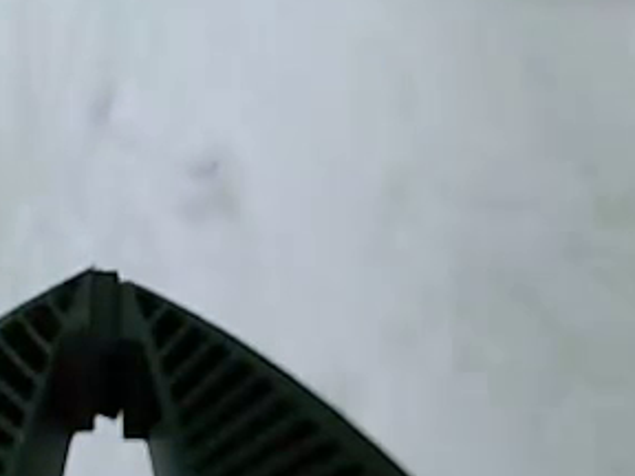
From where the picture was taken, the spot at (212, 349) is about 116 millimetres away.
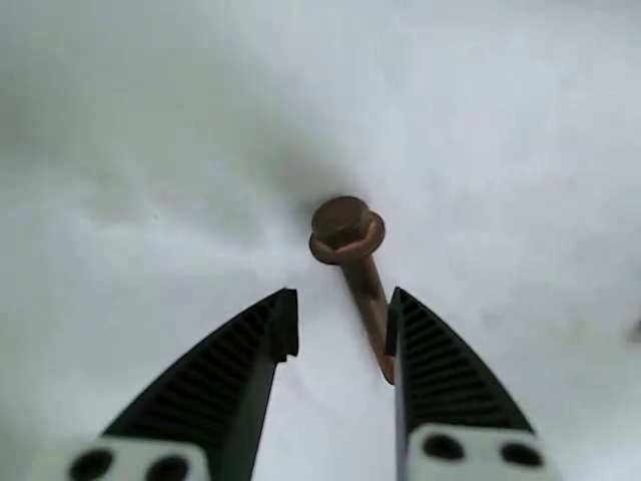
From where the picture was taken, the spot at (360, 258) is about 125 millimetres away.
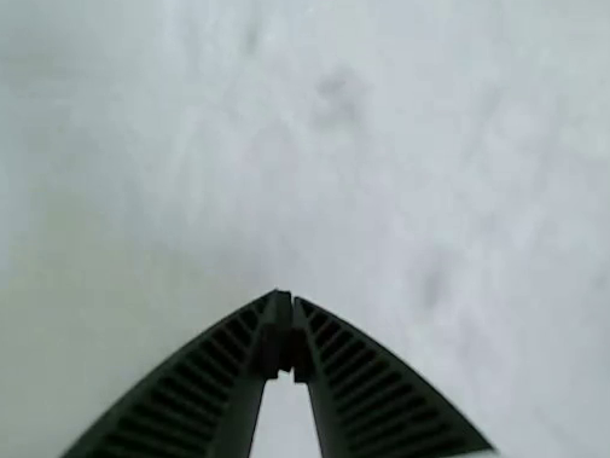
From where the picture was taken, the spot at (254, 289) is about 157 millimetres away.
